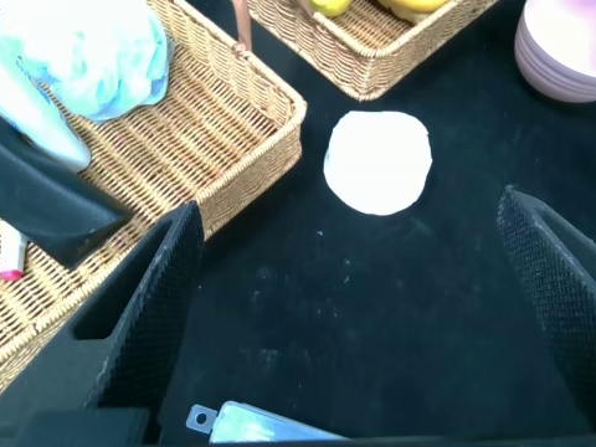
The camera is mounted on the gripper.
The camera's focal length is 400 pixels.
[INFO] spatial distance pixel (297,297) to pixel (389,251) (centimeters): 9.3
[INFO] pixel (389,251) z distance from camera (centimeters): 36.2
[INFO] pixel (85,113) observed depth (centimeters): 33.8
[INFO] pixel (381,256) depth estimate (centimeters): 36.0
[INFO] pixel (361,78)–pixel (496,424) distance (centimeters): 33.5
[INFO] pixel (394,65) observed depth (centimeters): 41.3
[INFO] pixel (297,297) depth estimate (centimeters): 34.4
